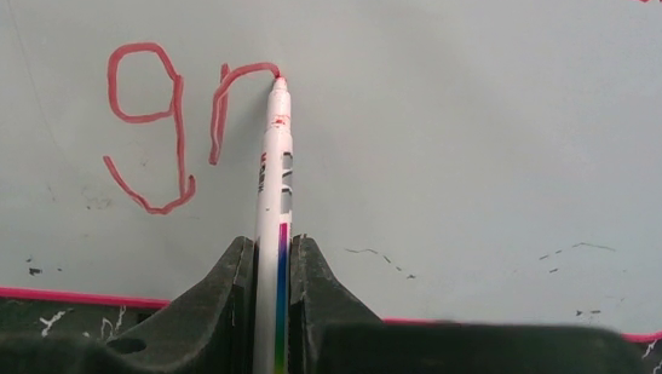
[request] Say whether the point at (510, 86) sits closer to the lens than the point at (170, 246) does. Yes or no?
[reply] Yes
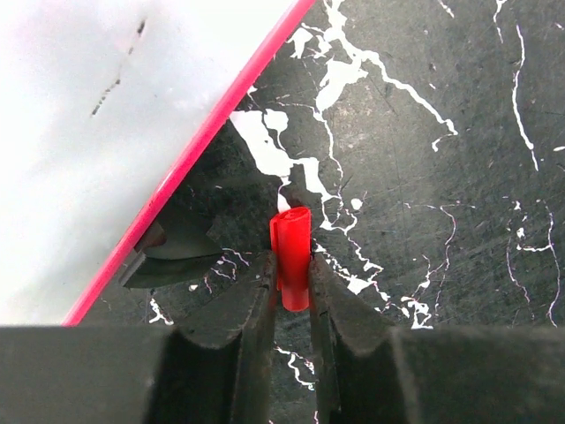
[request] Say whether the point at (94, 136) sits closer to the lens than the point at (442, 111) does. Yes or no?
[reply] Yes
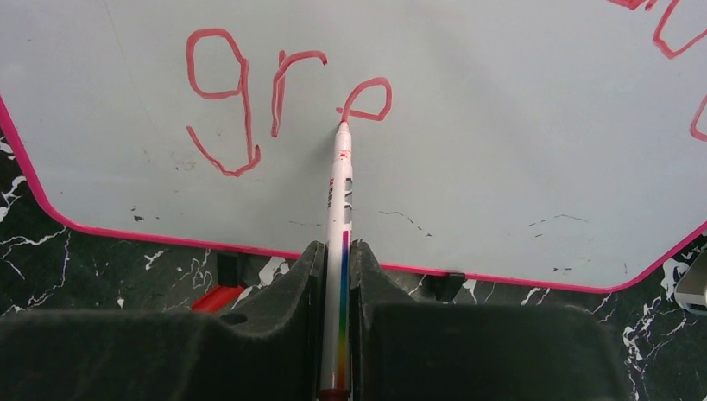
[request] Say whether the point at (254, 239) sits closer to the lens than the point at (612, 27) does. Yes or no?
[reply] No
